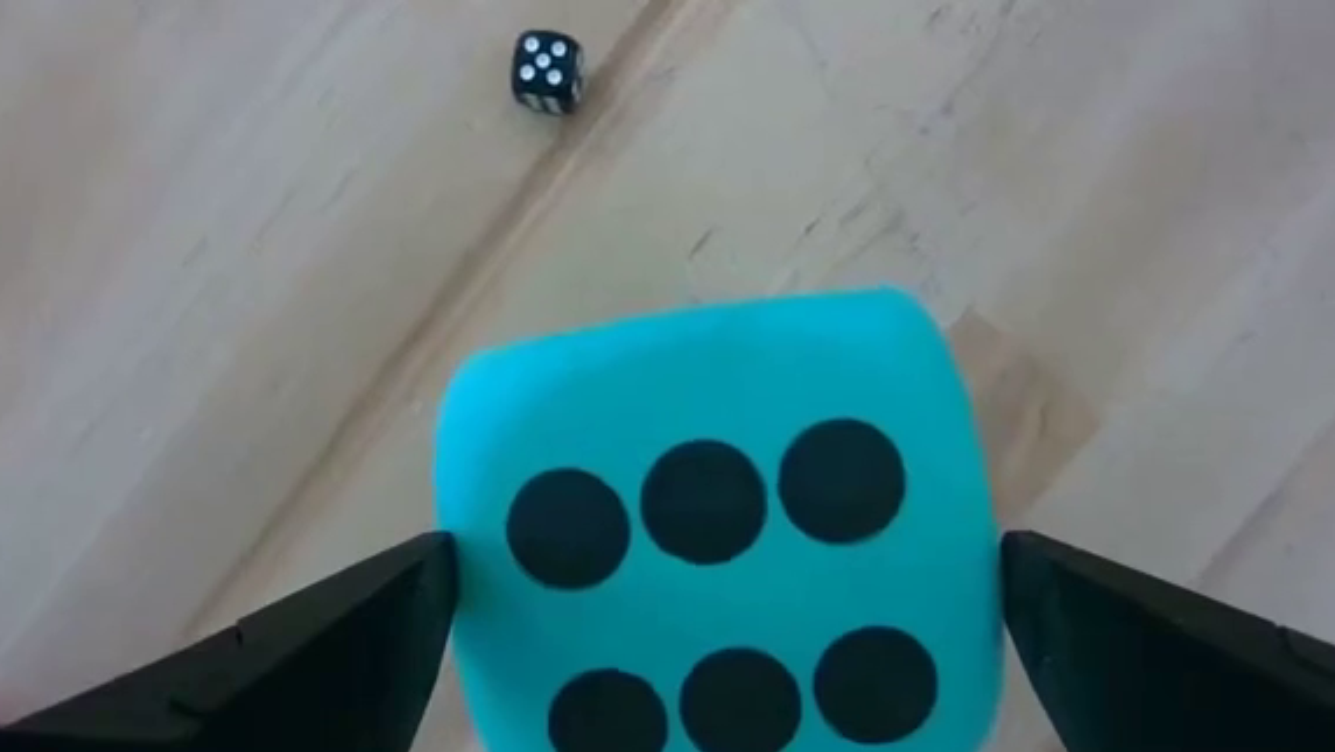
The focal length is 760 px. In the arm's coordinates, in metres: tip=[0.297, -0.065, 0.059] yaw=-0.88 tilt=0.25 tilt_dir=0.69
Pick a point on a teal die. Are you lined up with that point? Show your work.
Teal die: at (715, 561)
Where the gripper would land: (732, 558)
Offset right in the picture ≈ -0.003 m
Offset up in the picture ≈ 0.001 m
Picture right, in the arm's axes = (cos(yaw), sin(yaw)) = (cos(-0.88), sin(-0.88)) = (0.637, -0.771)
Picture up, in the arm's axes = (-sin(yaw), cos(yaw)) = (0.771, 0.637)
Move = offset right × picture right + offset up × picture up = -0.003 × (0.637, -0.771) + 0.001 × (0.771, 0.637) = (-0.001, 0.003) m
Goal = tip + move = (0.297, -0.065) + (-0.001, 0.003) = (0.296, -0.062) m
Distance to move = √((-0.001)² + 0.003²) = 0.003 m
Lined up (within 0.02 m)? 0.003 < 0.02, so yes
